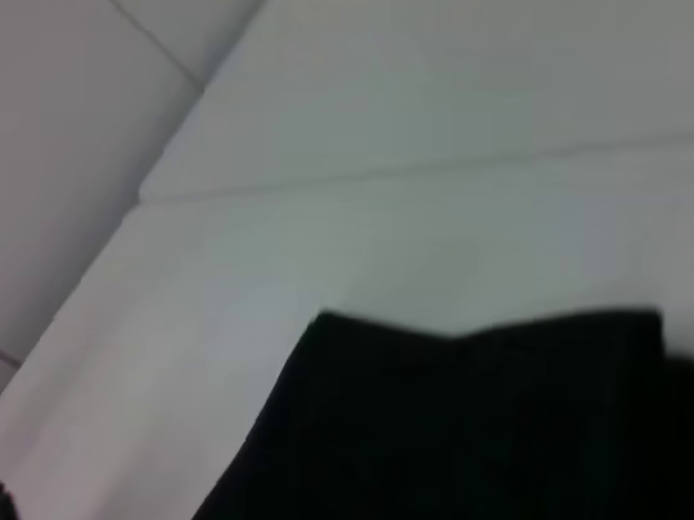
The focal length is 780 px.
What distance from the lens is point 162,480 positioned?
0.513m

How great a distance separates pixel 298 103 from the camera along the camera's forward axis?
2.433 ft

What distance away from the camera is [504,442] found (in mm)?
340

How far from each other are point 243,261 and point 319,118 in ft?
0.511

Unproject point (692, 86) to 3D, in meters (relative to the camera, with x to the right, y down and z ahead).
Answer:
(0.187, -0.094, 0.419)

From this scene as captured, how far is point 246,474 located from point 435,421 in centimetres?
12.4

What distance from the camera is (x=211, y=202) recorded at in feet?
2.409

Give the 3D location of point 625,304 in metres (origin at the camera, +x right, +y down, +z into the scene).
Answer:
(0.129, 0.021, 0.358)

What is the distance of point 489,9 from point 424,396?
14.09 inches

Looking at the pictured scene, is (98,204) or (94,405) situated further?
(98,204)

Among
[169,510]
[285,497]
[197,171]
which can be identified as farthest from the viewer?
[197,171]

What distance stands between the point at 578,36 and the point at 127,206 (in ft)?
1.918

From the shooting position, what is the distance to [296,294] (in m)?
0.543

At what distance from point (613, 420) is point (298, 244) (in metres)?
0.318

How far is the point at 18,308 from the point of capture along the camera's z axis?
0.851 metres

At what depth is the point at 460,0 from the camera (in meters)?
0.658

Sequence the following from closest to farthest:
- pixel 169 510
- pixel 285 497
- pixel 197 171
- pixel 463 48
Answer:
pixel 285 497, pixel 169 510, pixel 463 48, pixel 197 171

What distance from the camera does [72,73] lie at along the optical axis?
87.5cm

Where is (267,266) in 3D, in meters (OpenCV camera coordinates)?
(-0.060, 0.005, 0.592)

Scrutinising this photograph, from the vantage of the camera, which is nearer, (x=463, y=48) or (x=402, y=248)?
(x=402, y=248)

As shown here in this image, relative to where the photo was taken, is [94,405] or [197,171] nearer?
[94,405]

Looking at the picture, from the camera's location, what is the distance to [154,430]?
55.6cm

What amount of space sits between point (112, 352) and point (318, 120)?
0.880ft
